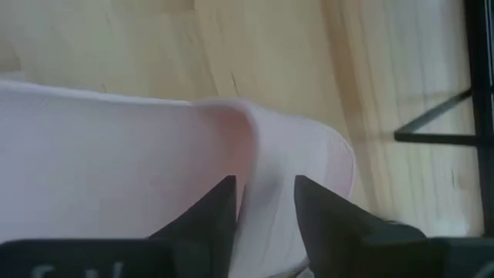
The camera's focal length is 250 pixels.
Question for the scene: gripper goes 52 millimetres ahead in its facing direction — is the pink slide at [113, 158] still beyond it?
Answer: No
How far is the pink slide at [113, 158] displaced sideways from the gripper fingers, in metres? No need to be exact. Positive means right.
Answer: -0.08
